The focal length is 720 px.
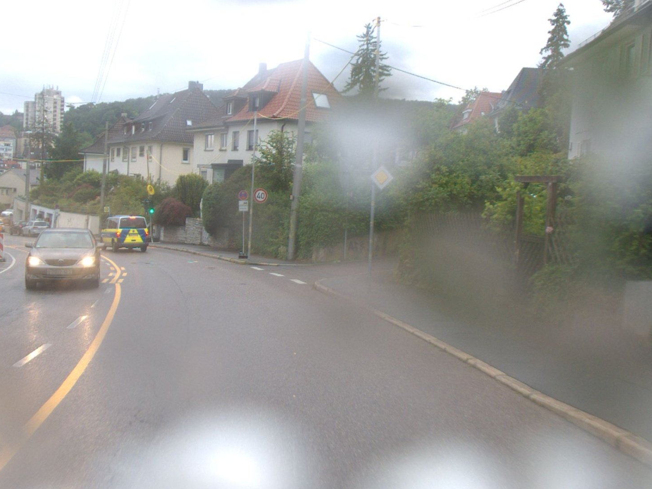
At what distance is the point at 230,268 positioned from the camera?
2677 cm

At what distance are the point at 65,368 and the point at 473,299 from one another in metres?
9.72

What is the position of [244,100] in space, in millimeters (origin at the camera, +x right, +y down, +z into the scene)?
(-6460, -10836, 56841)

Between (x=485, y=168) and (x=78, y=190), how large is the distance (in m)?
64.8

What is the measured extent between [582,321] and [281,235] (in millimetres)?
24208

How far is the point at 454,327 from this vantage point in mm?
11431

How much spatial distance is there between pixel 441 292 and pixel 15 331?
9714 millimetres

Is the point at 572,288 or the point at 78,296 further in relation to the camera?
the point at 78,296

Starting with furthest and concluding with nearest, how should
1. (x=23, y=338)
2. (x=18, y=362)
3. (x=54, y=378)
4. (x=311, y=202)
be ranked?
(x=311, y=202), (x=23, y=338), (x=18, y=362), (x=54, y=378)

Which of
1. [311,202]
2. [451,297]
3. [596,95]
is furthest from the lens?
[311,202]

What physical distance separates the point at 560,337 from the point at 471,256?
19.5 feet

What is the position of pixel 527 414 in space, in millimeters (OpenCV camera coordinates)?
(1732, 1395, 6300)

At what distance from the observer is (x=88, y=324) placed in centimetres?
1132

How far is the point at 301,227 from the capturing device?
1246 inches

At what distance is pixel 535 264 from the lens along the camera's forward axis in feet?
47.7

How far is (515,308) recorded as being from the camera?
45.2 ft

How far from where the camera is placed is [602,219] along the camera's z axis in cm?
1071

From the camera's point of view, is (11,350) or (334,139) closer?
(11,350)

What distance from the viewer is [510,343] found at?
996 centimetres

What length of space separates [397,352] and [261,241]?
1105 inches

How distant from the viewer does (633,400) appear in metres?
6.57

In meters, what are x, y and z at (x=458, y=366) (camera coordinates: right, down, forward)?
(1.54, 1.34, 8.45)

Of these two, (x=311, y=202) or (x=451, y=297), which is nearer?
(x=451, y=297)
